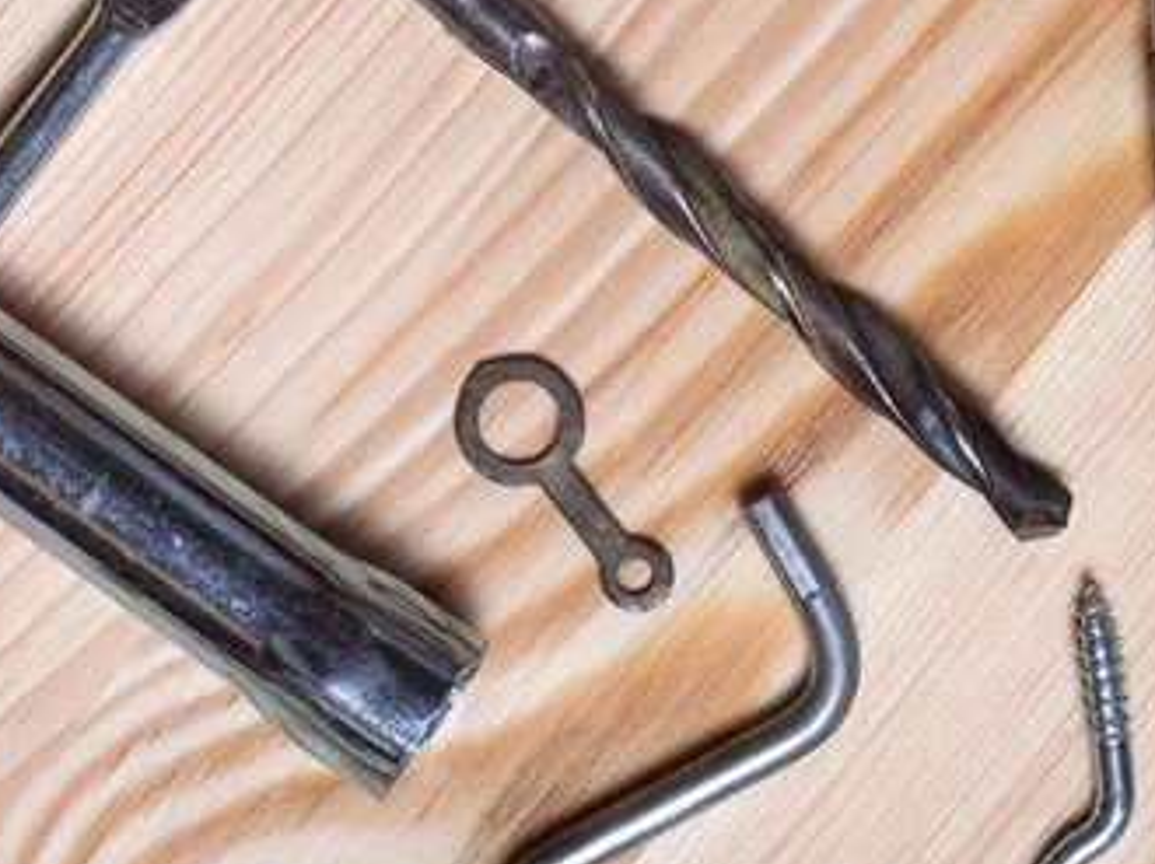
Quick one: depth of the small metal fitting with hole?
A: 36 cm
B: 72 cm
C: 18 cm
D: 146 cm

A: 36 cm

What's the straight distance from the screw thread at pixel (1104, 669) over to the l-shaped metal rod at pixel (673, 802)?
A: 5 cm
B: 2 cm

A: 5 cm

Measure the straight-line distance from the small metal fitting with hole at pixel (561, 477) to the eye loop of hook at pixel (1100, 844).
A: 4 cm
B: 7 cm
C: 13 cm

B: 7 cm

